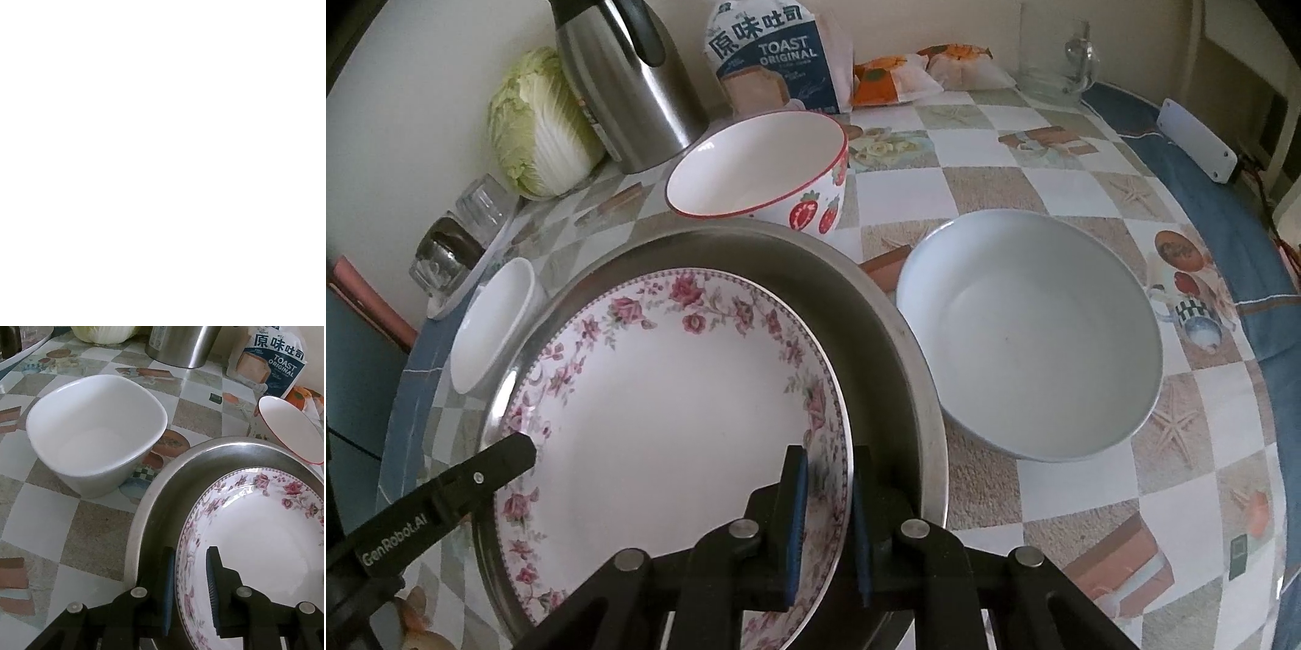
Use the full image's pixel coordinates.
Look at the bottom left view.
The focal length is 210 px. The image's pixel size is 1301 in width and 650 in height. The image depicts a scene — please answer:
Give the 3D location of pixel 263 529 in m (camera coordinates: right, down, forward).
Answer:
(0.086, 0.035, 0.160)

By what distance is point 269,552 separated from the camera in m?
0.153

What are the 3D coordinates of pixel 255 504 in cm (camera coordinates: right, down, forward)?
(8.0, 1.4, 16.6)

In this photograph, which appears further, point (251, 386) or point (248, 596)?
point (251, 386)

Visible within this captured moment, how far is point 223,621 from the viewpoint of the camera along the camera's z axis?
0.209 ft

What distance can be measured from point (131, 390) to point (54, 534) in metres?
0.146

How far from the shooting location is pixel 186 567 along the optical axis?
120 millimetres

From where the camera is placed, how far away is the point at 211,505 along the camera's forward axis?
0.146 metres

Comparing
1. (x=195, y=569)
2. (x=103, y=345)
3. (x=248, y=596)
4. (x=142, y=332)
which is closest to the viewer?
(x=248, y=596)

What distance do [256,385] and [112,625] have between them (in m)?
0.421

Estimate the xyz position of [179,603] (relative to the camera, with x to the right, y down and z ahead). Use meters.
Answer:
(0.008, 0.061, 0.098)

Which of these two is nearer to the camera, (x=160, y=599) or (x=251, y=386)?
(x=160, y=599)

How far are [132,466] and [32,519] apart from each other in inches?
4.13

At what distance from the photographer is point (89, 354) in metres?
0.305

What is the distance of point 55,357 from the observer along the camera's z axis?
0.942ft

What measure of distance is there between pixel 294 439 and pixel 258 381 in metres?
0.159

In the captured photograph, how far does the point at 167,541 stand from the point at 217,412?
0.225 m

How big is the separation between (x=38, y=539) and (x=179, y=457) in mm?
137

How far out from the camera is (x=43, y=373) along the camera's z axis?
10.25 inches

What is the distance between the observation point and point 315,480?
6.81 inches

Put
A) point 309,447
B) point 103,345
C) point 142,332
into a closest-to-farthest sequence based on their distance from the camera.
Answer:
point 309,447 < point 103,345 < point 142,332

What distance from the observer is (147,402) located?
17.4 cm

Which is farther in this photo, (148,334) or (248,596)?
(148,334)
